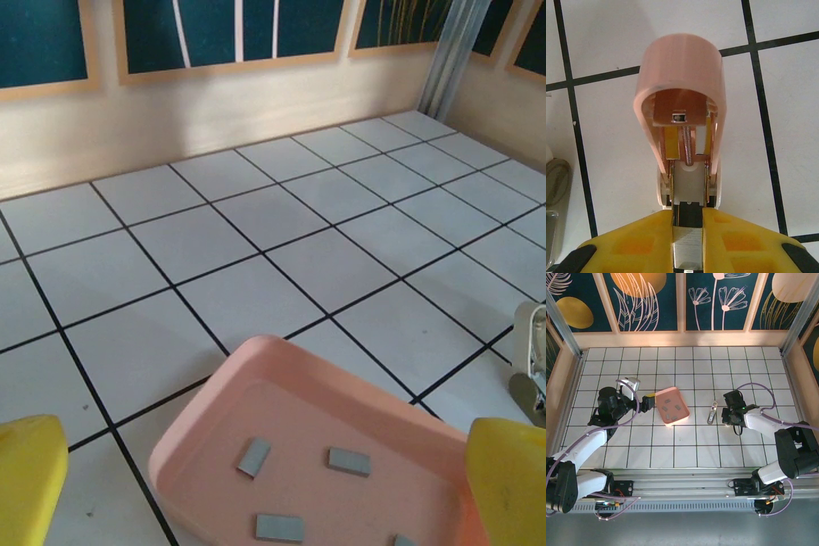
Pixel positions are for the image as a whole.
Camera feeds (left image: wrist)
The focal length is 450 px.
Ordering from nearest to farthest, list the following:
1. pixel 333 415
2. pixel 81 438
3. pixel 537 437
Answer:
1. pixel 537 437
2. pixel 81 438
3. pixel 333 415

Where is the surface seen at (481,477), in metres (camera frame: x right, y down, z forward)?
(0.041, 0.041, 0.089)

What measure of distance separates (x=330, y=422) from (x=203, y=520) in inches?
4.22

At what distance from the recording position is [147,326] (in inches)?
14.26

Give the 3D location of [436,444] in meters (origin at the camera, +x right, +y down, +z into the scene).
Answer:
(0.104, 0.109, 0.288)

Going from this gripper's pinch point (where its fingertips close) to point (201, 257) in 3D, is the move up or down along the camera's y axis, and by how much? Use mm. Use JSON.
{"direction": "up", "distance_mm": 50}

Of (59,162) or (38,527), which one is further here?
(59,162)

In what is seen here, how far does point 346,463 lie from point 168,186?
1.192 feet

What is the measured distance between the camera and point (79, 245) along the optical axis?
0.426 meters

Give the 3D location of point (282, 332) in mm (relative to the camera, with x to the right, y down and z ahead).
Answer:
(8, 50, 378)

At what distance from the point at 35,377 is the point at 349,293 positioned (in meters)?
0.272

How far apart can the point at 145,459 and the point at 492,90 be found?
791 millimetres

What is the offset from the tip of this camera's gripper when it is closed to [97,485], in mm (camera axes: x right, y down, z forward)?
(-104, 93, 172)

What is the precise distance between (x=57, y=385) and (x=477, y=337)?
349 mm

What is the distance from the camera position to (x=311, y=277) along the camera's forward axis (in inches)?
17.17

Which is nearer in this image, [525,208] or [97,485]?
[97,485]

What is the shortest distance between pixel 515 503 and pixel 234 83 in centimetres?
56.5

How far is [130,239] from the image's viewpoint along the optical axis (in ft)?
1.451

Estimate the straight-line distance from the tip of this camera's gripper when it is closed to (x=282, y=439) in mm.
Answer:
224

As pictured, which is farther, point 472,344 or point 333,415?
point 472,344

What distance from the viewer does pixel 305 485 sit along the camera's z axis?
0.282 meters

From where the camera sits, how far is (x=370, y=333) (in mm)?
390

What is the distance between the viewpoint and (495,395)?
35.9 centimetres

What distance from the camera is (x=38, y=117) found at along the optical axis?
17.28 inches

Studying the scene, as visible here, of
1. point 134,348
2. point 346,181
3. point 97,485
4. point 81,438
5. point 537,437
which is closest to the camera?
point 537,437

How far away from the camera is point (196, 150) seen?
1.918 ft

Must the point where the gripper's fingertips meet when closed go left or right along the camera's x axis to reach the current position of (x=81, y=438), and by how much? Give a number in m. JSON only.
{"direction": "left", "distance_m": 0.123}
